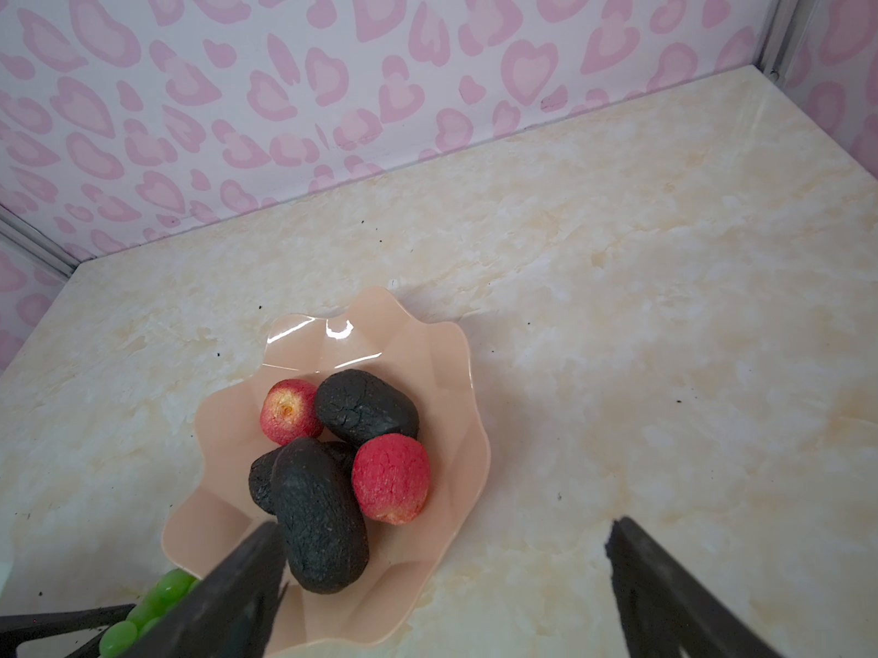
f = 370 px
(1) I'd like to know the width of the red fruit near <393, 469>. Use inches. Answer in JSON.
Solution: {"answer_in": 2.0}
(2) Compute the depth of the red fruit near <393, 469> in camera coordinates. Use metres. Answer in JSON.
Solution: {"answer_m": 0.241}
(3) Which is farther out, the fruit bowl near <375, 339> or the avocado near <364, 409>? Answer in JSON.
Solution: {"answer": "fruit bowl"}
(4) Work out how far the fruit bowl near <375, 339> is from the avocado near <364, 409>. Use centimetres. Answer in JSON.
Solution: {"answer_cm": 7.7}
